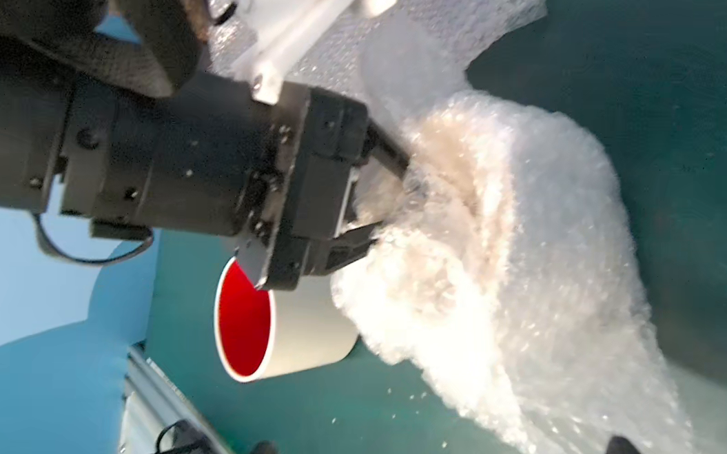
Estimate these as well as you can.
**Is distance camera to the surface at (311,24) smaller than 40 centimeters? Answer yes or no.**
Yes.

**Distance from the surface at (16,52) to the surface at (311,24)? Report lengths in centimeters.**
8.9

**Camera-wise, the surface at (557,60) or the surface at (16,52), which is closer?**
surface at (16,52)

